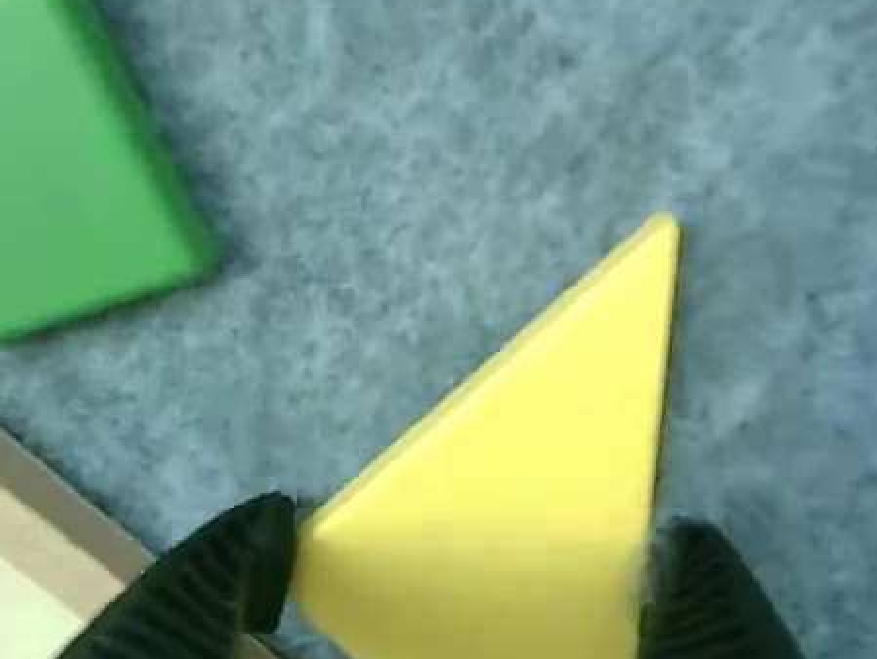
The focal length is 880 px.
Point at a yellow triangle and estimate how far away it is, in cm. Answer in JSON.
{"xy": [475, 568], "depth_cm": 11.3}
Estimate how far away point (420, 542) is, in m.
0.11
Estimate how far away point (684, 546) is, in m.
0.11
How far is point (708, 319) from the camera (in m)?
0.11
